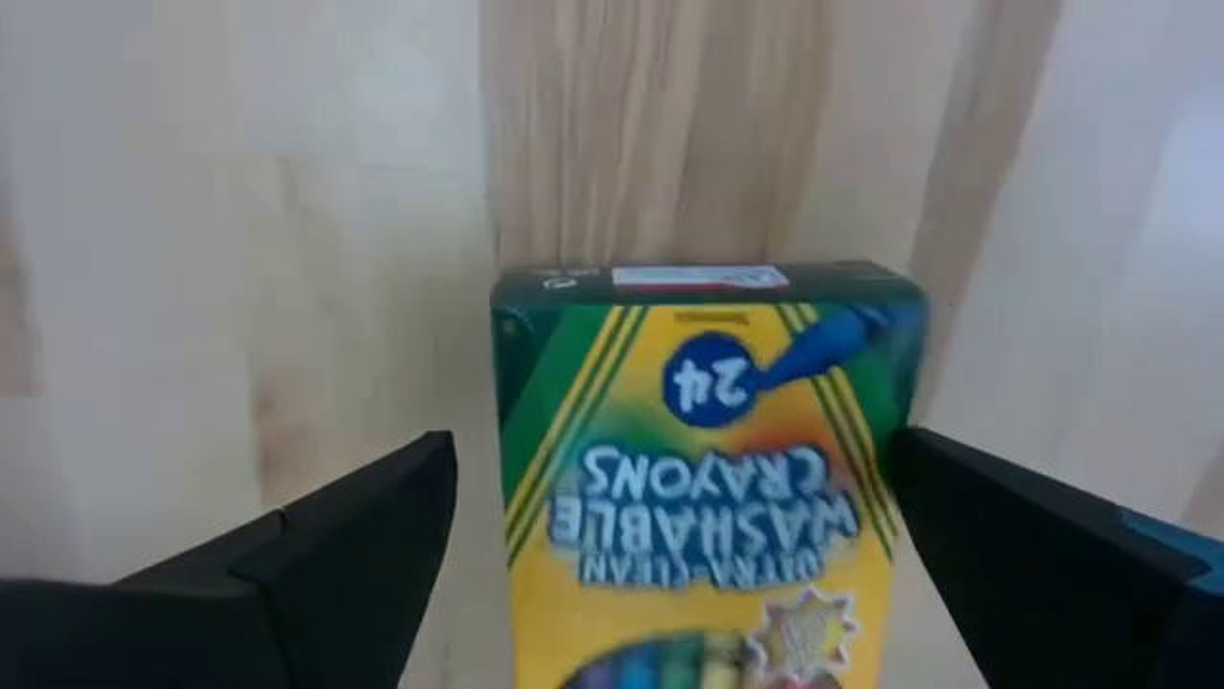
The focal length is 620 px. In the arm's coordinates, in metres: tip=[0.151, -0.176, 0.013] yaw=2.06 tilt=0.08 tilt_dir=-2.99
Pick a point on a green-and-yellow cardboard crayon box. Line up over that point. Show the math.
Green-and-yellow cardboard crayon box: pixel (708, 460)
Where the gripper would land: (675, 458)
Error right in the image ≈ 0.005 m
Error up in the image ≈ 0.002 m
Image right, in the arm's axes = (cos(yaw), sin(yaw)) = (cos(2.06), sin(2.06)) = (-0.470, 0.883)
Image up, in the arm's axes = (-sin(yaw), cos(yaw)) = (-0.883, -0.470)
Move = error right · image right + error up · image up = 0.005 · (-0.470, 0.883) + 0.002 · (-0.883, -0.470) = (-0.004, 0.003) m
Goal = tip + move = (0.151, -0.176) + (-0.004, 0.003) = (0.147, -0.173) m
Distance to move = √((-0.004)² + 0.003²) = 0.005 m
Lined up before the move (within 0.02 m)? 0.005 < 0.02, so yes
